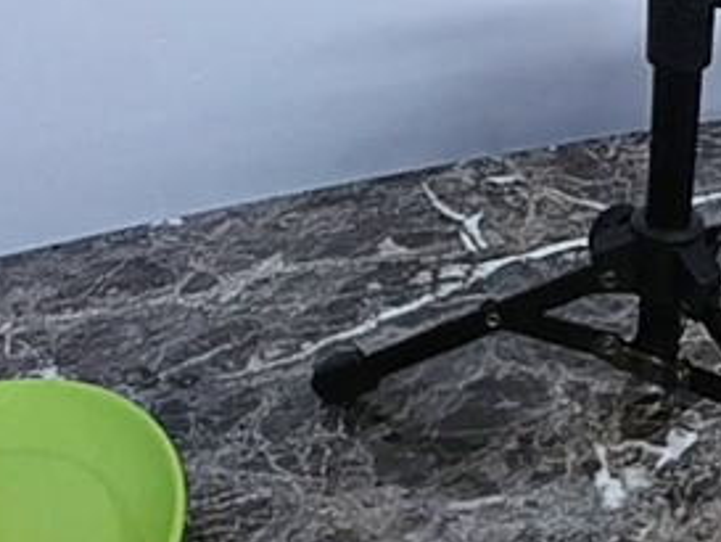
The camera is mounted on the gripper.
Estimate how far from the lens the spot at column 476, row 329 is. Roughly 29.0 cm from the viewpoint.
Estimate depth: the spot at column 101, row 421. 29.4 cm from the camera.
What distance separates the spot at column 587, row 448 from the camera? 27.9 cm or so.
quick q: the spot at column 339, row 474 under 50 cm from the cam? Yes
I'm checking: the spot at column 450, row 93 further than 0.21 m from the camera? Yes
